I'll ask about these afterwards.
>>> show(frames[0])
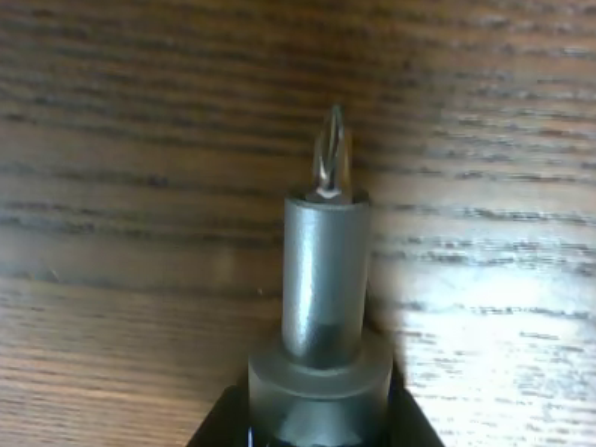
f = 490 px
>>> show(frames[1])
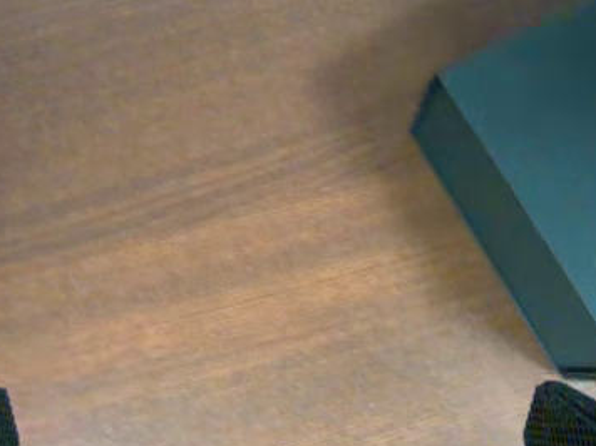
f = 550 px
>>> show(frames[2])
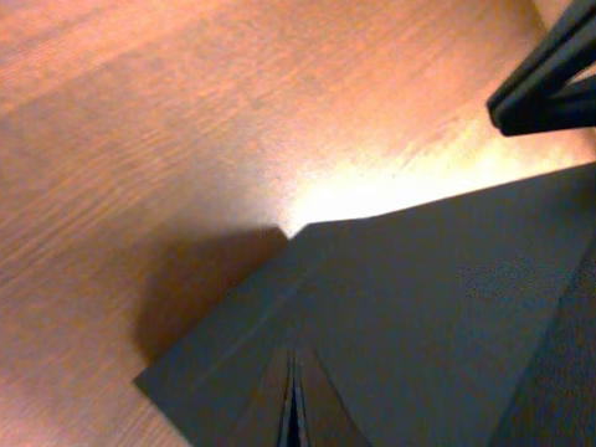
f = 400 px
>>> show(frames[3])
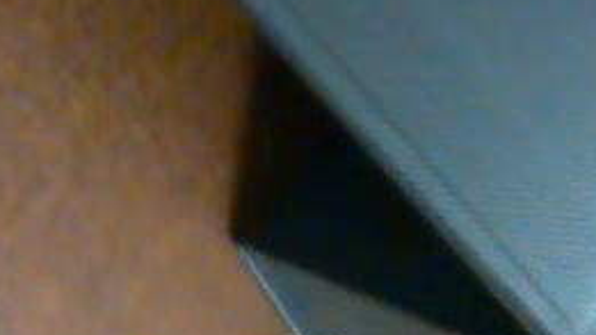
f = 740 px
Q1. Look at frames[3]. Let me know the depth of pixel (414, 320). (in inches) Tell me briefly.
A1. Measured from the camera, pixel (414, 320) is 4.9 inches away.

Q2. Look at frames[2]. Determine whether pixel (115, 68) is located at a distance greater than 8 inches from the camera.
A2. Yes.

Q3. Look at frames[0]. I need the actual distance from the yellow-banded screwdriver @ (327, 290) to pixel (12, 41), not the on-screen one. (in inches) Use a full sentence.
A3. The estimated distance from pixel (12, 41) to the yellow-banded screwdriver @ (327, 290) is 2.2 inches.

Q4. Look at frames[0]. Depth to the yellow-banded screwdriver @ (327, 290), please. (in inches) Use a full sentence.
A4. The camera sees the yellow-banded screwdriver @ (327, 290) at a depth of 2.8 inches.

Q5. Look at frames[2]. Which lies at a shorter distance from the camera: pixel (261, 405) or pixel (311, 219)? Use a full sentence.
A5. Comparing pixel (261, 405) and pixel (311, 219), the smaller distance from the camera belongs to pixel (261, 405).

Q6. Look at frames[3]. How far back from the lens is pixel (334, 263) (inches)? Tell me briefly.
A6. The range from the camera to pixel (334, 263) is 5.6 inches.

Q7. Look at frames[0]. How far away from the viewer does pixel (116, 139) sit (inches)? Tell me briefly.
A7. From the lens, pixel (116, 139) is about 3.0 inches away.

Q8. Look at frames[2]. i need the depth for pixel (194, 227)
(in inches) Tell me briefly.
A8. In camera coordinates, pixel (194, 227) has a depth of 14.0 inches.

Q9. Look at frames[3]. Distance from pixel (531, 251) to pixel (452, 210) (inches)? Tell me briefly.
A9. The straight-line distance between pixel (452, 210) and pixel (531, 251) is 0.5 inches.

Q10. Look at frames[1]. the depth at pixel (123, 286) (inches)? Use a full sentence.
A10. Relative to the camera, pixel (123, 286) sits at a depth of 14.0 inches.

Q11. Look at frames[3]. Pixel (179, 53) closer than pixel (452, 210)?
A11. No.

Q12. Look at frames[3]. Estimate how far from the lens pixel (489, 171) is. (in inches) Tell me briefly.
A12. The camera is separated from pixel (489, 171) by 3.7 inches.

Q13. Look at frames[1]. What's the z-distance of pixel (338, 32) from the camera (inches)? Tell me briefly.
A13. Pixel (338, 32) sits 15.7 inches from the camera.

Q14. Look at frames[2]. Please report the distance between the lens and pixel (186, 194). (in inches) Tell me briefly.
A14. Pixel (186, 194) lies at roughly 14.0 inches from the camera.

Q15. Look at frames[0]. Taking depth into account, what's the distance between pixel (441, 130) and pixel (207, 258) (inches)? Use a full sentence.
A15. Measured point to point, pixel (441, 130) and pixel (207, 258) are 1.7 inches apart.

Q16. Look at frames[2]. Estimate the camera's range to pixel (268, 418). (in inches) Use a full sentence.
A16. From the look of it, pixel (268, 418) is 2.5 inches from the camera.

